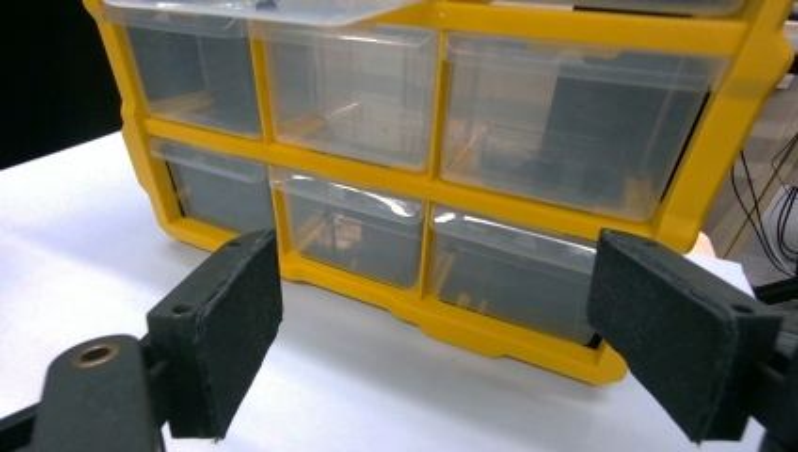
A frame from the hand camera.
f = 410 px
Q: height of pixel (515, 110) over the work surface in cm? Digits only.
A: 16.5
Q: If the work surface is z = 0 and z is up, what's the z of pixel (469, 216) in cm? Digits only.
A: 10.2
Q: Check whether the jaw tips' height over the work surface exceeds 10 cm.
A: Yes.
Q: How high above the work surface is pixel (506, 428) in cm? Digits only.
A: 0.0
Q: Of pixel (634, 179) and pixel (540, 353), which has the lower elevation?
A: pixel (540, 353)
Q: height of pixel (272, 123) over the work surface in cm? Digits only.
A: 13.3
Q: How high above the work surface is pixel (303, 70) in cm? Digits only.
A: 17.0
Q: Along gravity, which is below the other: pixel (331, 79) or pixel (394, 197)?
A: pixel (394, 197)
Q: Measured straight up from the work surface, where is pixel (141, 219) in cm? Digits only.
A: 0.0
